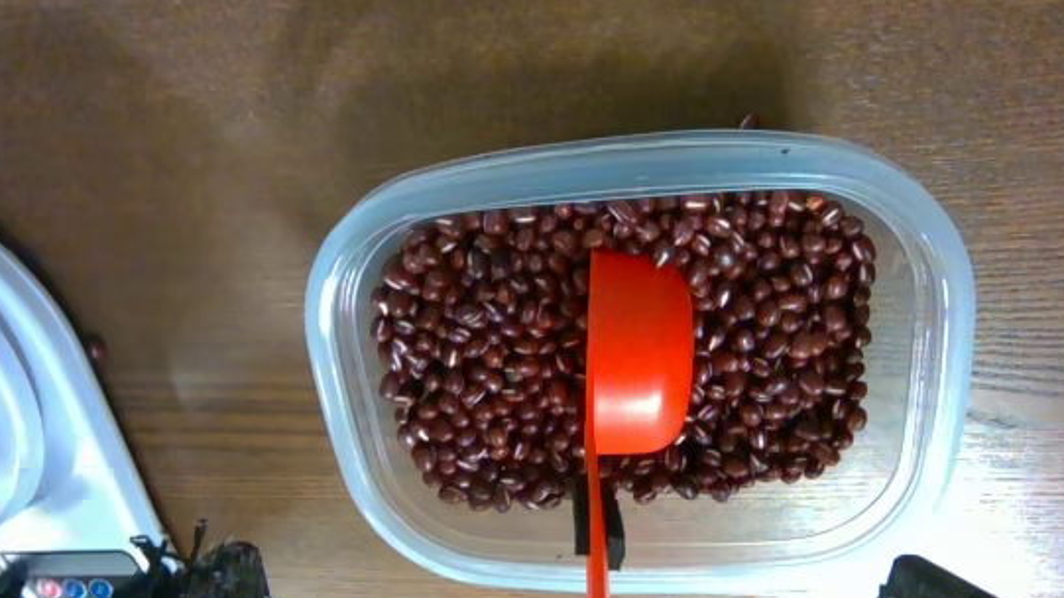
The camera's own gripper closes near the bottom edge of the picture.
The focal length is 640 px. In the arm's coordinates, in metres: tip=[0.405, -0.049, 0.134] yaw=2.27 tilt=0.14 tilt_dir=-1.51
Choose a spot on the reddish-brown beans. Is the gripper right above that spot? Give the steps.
Reddish-brown beans: at (488, 370)
Spot straight below the gripper: (614, 385)
Gap right in the image ≈ -0.037 m
Gap up in the image ≈ -0.003 m
Image right, in the arm's axes = (cos(yaw), sin(yaw)) = (cos(2.27), sin(2.27)) = (-0.644, 0.765)
Image up, in the arm's axes = (-sin(yaw), cos(yaw)) = (-0.765, -0.644)
Move = gap right × image right + gap up × image up = -0.037 × (-0.644, 0.765) + (-0.003) × (-0.765, -0.644) = (0.026, -0.026) m
Target = tip + move = (0.405, -0.049) + (0.026, -0.026) = (0.431, -0.075) m
Length of the move = √(0.026² + (-0.026)²) = 0.037 m
Lined up (within 0.02 m)? 0.037 ≥ 0.02, so no
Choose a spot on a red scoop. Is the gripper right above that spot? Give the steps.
Red scoop: at (634, 370)
Spot straight below the gripper: (614, 385)
Gap right in the image ≈ 0.005 m
Gap up in the image ≈ 0.004 m
Image right, in the arm's axes = (cos(yaw), sin(yaw)) = (cos(2.27), sin(2.27)) = (-0.644, 0.765)
Image up, in the arm's axes = (-sin(yaw), cos(yaw)) = (-0.765, -0.644)
Move = gap right × image right + gap up × image up = 0.005 × (-0.644, 0.765) + 0.004 × (-0.765, -0.644) = (-0.006, 0.001) m
Target = tip + move = (0.405, -0.049) + (-0.006, 0.001) = (0.399, -0.048) m
Length of the move = √((-0.006)² + 0.001²) = 0.006 m
Lined up (within 0.02 m)? 0.006 < 0.02, so yes
